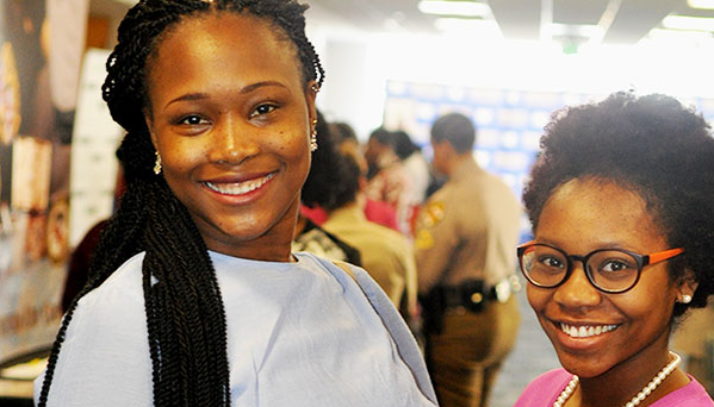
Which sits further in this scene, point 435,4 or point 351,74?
point 351,74

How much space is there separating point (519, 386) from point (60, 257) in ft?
13.0

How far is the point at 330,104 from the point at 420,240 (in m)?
12.3

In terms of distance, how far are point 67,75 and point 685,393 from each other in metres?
2.85

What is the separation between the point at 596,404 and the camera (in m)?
1.44

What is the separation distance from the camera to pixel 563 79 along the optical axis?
52.9ft

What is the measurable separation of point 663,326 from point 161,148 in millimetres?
758

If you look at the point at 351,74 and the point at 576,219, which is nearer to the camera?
the point at 576,219

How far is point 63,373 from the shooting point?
111cm

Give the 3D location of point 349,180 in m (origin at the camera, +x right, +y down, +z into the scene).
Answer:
(-0.03, -0.09, 3.55)

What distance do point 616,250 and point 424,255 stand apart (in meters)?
3.16

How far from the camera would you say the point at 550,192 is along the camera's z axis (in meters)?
1.43

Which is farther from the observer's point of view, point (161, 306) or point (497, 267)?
point (497, 267)

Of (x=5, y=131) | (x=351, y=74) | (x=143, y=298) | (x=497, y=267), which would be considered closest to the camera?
(x=143, y=298)

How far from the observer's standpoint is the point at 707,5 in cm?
1012

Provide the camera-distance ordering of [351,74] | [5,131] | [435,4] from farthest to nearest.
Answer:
[351,74] > [435,4] > [5,131]

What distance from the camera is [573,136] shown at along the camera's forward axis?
1.42 meters

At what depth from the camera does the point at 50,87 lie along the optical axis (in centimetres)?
346

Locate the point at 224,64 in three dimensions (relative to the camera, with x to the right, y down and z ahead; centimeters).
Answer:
(-17, -18, 119)

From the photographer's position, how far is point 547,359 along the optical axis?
7809 mm

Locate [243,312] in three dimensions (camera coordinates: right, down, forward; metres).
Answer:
(-0.15, 0.14, 1.22)

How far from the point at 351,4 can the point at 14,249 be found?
29.3 ft

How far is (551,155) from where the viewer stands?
1.46 m
